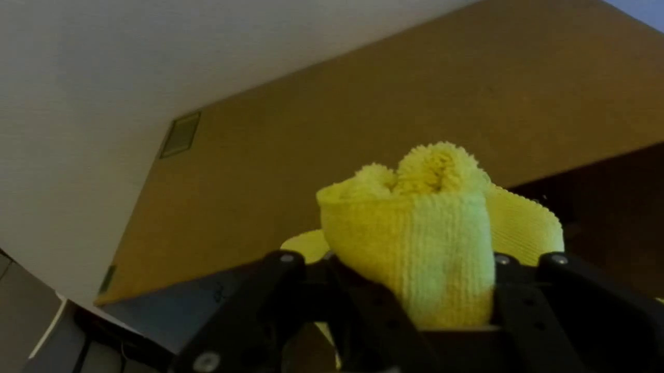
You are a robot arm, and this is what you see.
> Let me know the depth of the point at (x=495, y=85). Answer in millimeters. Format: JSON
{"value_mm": 304}
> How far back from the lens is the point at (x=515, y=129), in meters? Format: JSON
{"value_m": 0.261}
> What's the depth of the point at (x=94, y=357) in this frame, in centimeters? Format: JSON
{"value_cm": 86.3}
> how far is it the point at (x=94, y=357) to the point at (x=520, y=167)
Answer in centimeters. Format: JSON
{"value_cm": 99.2}
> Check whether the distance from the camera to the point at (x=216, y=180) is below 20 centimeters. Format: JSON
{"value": false}
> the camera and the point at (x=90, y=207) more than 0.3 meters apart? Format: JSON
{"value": true}
